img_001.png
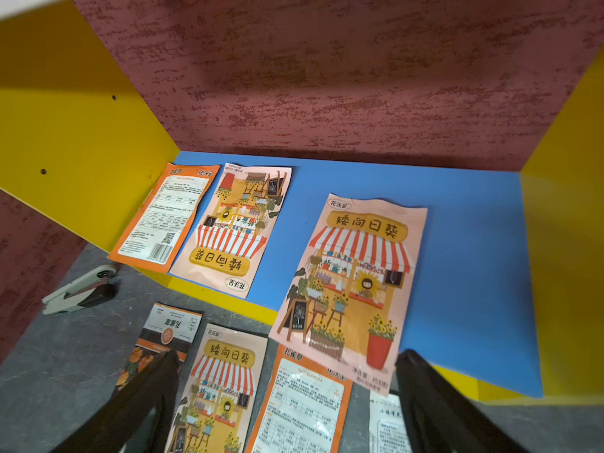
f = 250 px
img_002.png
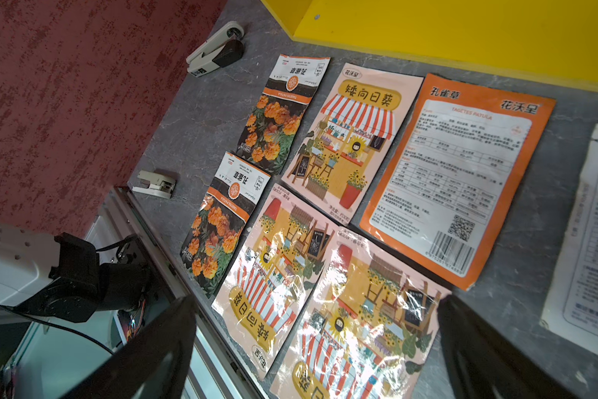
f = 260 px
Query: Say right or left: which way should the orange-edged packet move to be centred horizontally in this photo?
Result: left
